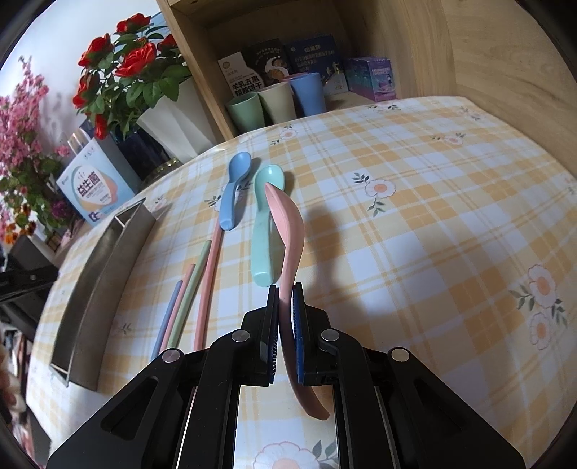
From the viewpoint of this photo, pixel (146, 255) is 26 centimetres away.
Relative to the camera, pixel (342, 308) sits at a depth of 13 centimetres.
Looking at pixel (433, 316) and pixel (190, 123), the camera sits closer to pixel (433, 316).
Pixel (417, 283) has a depth from the camera of 12 centimetres.
Pixel (236, 58) appears at a camera distance of 42 centimetres.
Judging by eye, pixel (457, 268) is 12 centimetres from the camera.
The vector from pixel (342, 308) to pixel (146, 255) has a length of 25 centimetres.
Measured in 3D, the distance from pixel (236, 58) to pixel (433, 316) is 64 centimetres.
